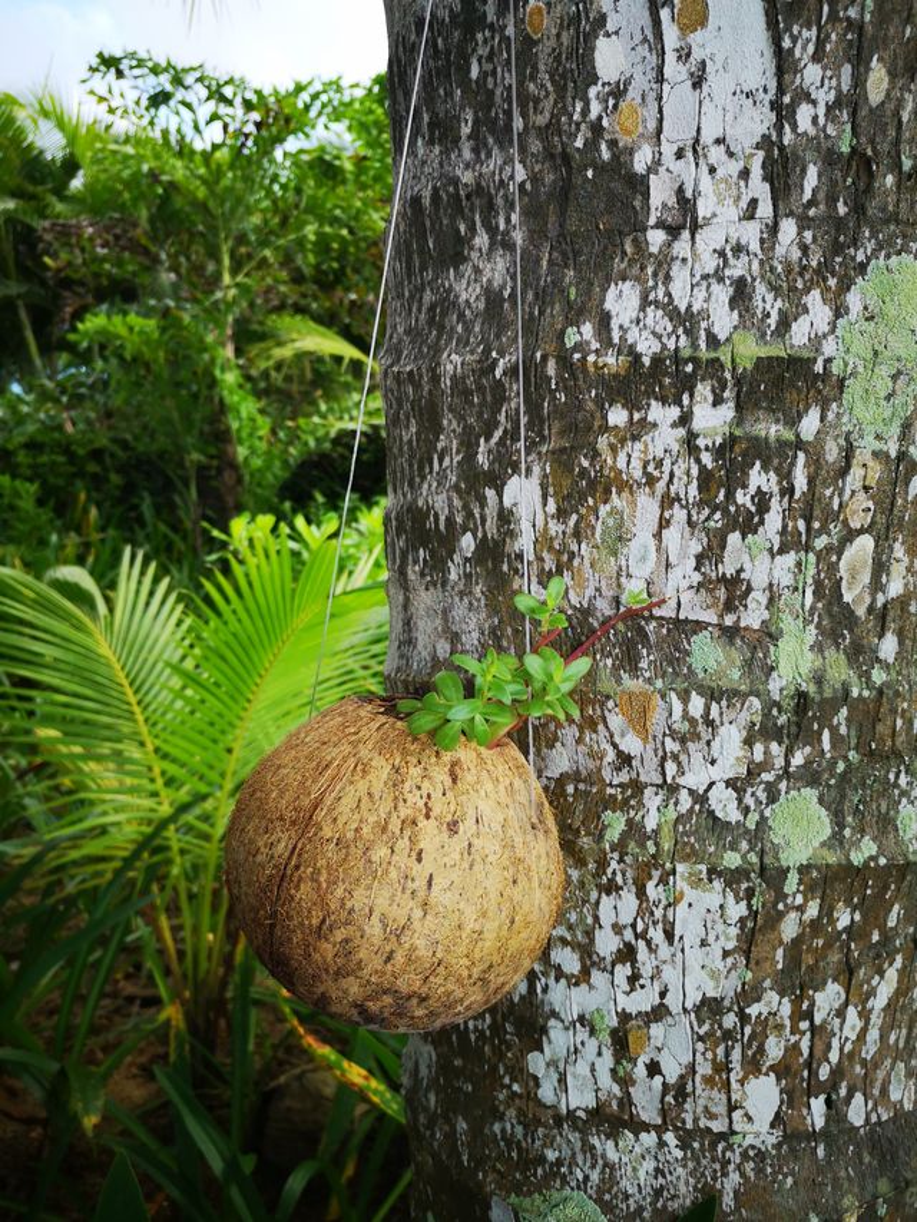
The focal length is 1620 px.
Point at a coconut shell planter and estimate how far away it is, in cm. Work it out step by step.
Location: (410, 845)
Edge pixels: (303, 996), (560, 583)
Span in pixels = √((560 − 303)² + (996 − 583)²) = 486 px
Actual span ≈ 17.7 cm
Distance = focal length × actual span / span in pixels = 1620 × 17.7 / 486 = 59.0 cm
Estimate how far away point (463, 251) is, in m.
0.672
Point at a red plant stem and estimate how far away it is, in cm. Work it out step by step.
Location: (579, 652)
Edge pixels: (487, 744), (666, 599)
Span in pixels = √((666 − 487)² + (744 − 599)²) = 230 px
Actual span ≈ 9.0 cm
Distance = focal length × actual span / span in pixels = 1620 × 9.0 / 230 = 63.4 cm
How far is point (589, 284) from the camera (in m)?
0.643
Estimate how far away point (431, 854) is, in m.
0.578
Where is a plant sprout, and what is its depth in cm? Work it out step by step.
Location: (512, 679)
Edge pixels: (414, 734), (664, 599)
Span in pixels = √((664 − 414)² + (734 − 599)²) = 284 px
Actual span ≈ 10.3 cm
Distance = focal length × actual span / span in pixels = 1620 × 10.3 / 284 = 58.8 cm
